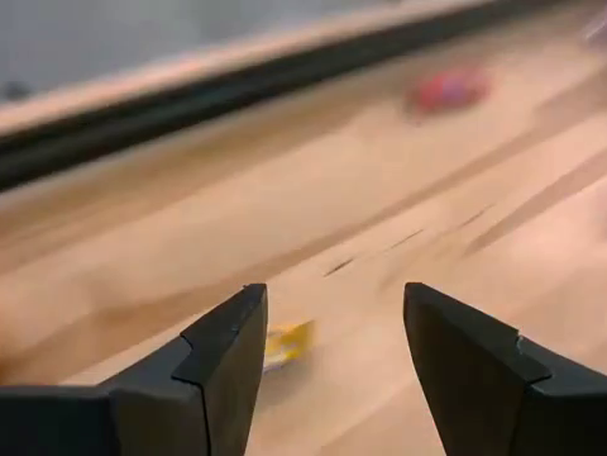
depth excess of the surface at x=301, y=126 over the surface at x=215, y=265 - 37mm
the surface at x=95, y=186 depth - 213mm
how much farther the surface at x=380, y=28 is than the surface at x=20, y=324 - 92mm
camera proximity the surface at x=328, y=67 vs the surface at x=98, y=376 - the surface at x=98, y=376
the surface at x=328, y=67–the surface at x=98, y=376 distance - 215mm
